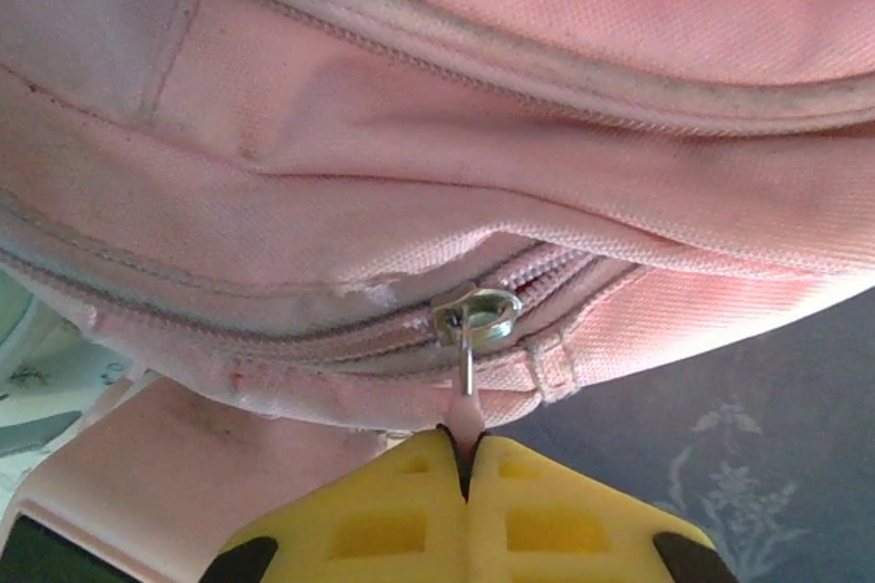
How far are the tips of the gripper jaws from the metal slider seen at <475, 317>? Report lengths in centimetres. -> 2.4 cm
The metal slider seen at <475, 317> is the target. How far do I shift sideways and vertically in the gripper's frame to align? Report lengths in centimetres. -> 0.1 cm right / 2.3 cm up
